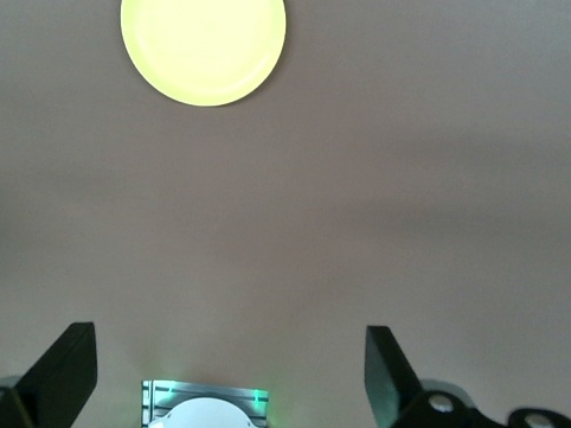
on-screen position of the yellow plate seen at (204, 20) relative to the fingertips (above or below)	above
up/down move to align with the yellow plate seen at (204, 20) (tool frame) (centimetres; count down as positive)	-18.7
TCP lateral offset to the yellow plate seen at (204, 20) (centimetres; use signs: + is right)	-5.6
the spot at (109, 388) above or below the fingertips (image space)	below
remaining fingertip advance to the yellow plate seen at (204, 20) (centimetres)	38.3
